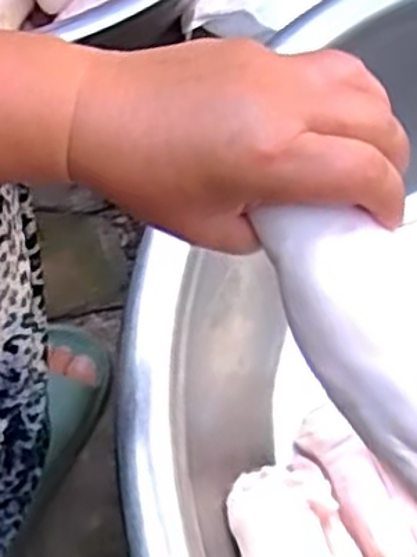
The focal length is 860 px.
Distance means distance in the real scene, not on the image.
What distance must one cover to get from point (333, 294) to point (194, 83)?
98 mm

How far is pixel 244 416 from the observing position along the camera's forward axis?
0.740m

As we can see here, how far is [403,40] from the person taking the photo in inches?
28.63

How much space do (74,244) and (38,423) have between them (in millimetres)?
298

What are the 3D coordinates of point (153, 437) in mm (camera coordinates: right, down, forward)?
(-35, 95, 542)

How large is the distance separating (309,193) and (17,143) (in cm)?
11.4

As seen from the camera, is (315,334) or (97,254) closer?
(315,334)

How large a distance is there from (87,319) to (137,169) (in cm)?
49.6

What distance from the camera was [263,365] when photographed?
76.8 cm

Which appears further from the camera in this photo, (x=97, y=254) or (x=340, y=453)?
(x=97, y=254)

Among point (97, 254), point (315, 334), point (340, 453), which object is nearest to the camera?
point (315, 334)

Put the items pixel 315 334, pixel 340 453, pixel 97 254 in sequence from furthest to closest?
pixel 97 254 → pixel 340 453 → pixel 315 334

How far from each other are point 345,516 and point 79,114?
448 millimetres

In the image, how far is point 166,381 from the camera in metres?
0.565

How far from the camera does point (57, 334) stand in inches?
30.28

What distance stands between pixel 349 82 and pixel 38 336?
28.0 cm

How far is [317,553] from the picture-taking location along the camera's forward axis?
623mm

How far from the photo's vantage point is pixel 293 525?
0.627m

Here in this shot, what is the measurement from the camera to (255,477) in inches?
25.58

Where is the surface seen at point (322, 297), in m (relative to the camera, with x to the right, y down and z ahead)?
(0.044, 0.006, 0.343)

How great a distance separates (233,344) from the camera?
2.343ft

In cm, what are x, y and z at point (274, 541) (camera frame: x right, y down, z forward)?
(4.5, 17.8, 62.7)
